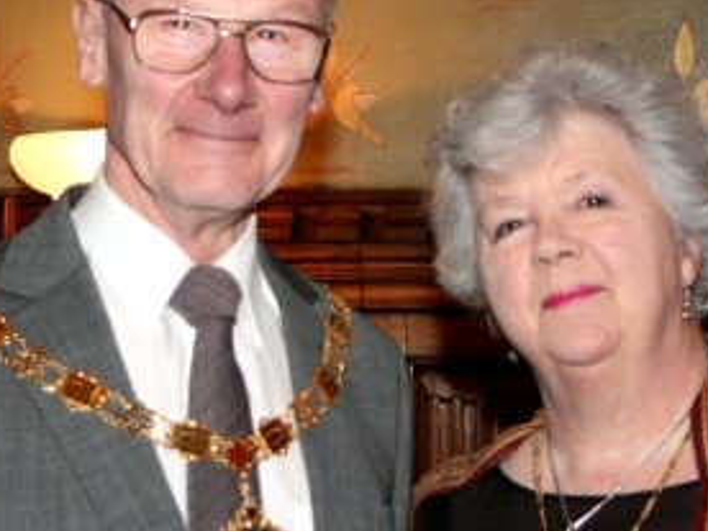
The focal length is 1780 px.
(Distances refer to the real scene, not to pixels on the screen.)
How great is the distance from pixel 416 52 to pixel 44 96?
788 millimetres

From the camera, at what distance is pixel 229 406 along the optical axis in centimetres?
169

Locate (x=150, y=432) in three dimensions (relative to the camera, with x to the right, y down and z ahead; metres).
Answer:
(-0.19, 0.15, 1.63)

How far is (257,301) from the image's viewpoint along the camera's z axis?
1819 millimetres

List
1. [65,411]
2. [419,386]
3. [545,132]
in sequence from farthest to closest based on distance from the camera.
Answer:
[419,386] → [545,132] → [65,411]

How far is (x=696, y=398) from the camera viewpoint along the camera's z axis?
6.38 feet

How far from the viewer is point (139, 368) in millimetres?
1685

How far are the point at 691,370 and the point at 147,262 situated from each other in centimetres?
64

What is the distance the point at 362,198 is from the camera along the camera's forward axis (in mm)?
3639

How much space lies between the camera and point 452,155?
2.01 metres

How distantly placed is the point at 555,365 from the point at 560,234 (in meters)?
0.14

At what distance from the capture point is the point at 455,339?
3341 millimetres

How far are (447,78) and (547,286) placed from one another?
1835 mm

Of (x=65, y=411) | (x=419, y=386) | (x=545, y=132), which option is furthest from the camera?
(x=419, y=386)

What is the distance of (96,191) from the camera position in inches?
69.0

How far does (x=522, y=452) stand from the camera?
6.87 feet

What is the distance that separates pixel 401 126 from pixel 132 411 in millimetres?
2110

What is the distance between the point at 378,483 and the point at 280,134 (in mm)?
385

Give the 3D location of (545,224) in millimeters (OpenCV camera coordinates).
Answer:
(204, -44, 1901)

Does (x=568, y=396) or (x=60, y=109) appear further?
(x=60, y=109)

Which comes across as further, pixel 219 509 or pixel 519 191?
pixel 519 191

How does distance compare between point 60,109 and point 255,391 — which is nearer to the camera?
point 255,391

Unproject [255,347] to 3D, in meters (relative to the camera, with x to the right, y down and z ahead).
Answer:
(-0.10, 0.08, 1.80)
